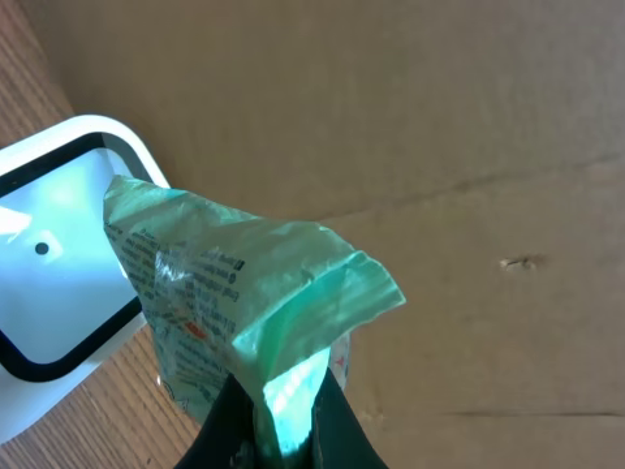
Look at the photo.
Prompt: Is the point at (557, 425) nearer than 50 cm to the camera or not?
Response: Yes.

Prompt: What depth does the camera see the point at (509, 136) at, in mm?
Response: 191 mm.

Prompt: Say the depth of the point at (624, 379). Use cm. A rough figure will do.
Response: 22 cm.

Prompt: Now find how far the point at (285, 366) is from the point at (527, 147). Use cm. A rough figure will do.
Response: 17 cm.

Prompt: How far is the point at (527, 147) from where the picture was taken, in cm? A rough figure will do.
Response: 19 cm.

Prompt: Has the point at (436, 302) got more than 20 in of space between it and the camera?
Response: No.

